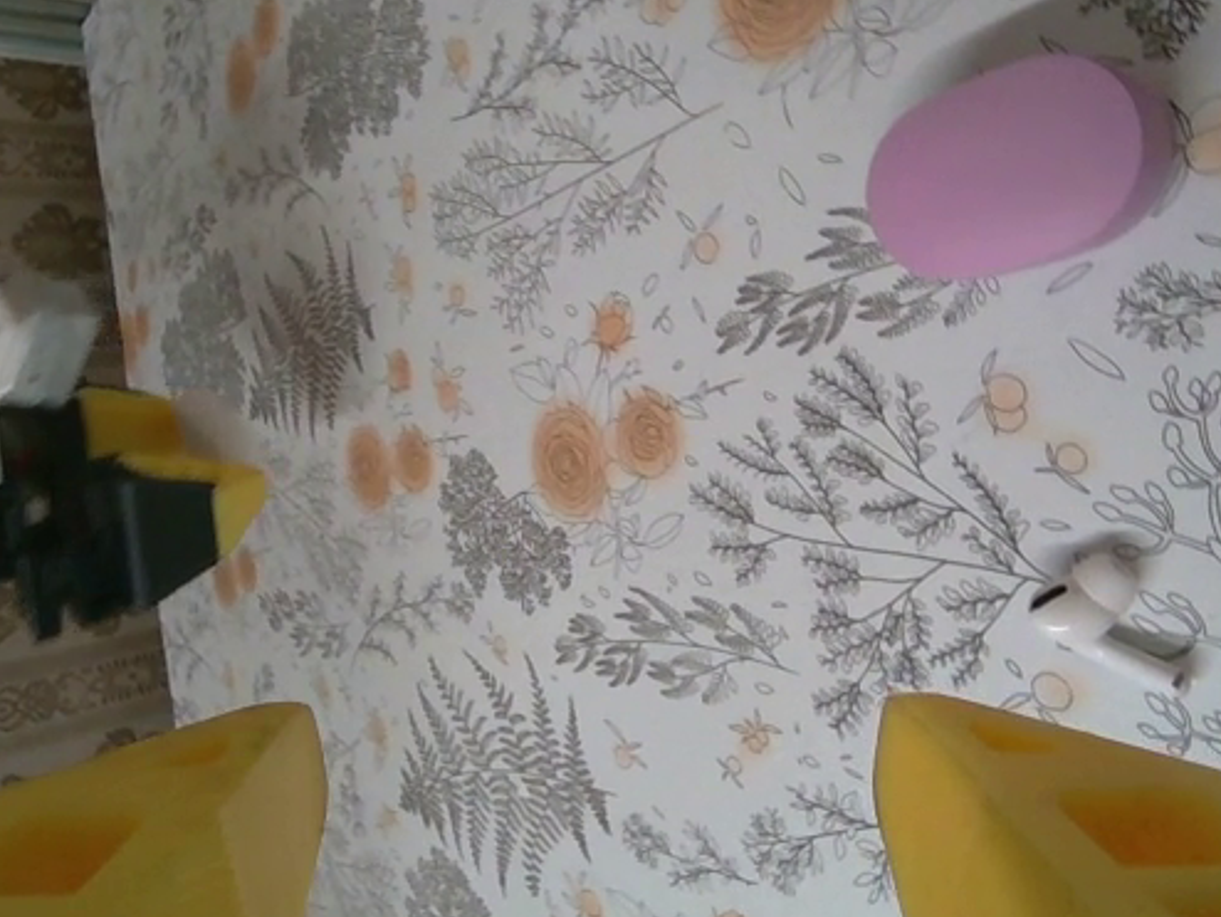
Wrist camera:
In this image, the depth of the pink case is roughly 19.3 centimeters.
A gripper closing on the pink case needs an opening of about 4.1 centimeters.
